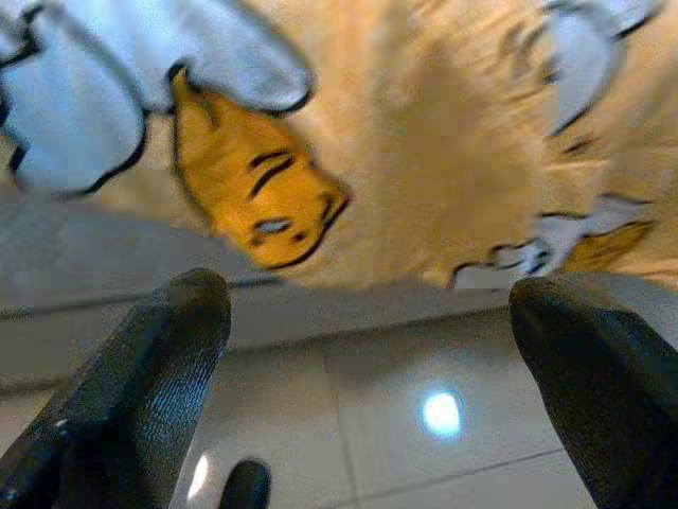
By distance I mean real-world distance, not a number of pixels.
The straight-line distance between the spot at 522,211 and the spot at 567,234 is 101 mm.
The scene depth at the spot at 296,28 is 259 mm.
Out of the spot at 612,348 and the spot at 567,234, the one further from the camera is the spot at 567,234.
Along the camera's viewing axis, the spot at 524,129 is 323 mm out.
Comparing how far the spot at 522,211 and the spot at 152,150 are from the camera, the nearer is the spot at 152,150.
A straight line from the spot at 152,150 to the spot at 524,129 would be 270 mm long.
